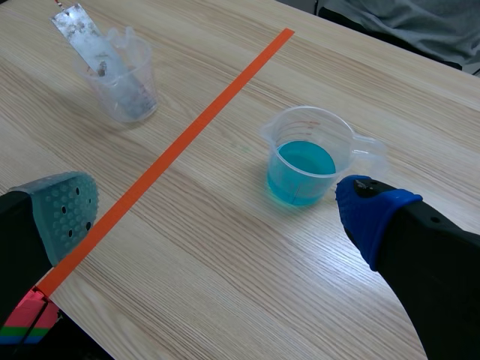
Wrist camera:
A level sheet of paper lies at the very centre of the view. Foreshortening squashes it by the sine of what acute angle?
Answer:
62 degrees
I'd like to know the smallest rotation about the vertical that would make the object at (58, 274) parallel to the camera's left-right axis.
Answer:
55 degrees
